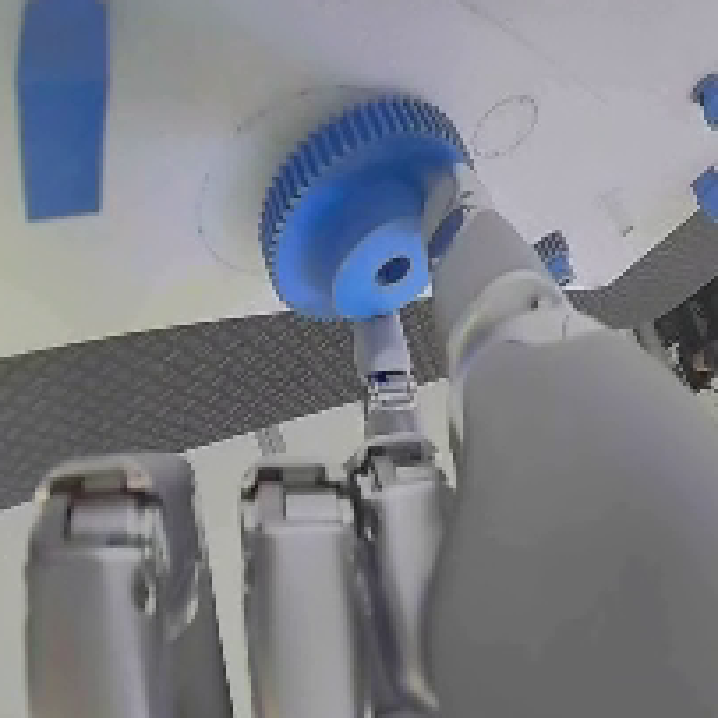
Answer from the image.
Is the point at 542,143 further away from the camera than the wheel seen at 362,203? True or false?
True

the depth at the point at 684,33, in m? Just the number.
0.125

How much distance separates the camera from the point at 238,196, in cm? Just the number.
12.7

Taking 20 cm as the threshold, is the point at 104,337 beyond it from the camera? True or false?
False

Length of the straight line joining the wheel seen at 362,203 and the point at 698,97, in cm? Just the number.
15.3

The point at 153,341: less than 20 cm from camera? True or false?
True

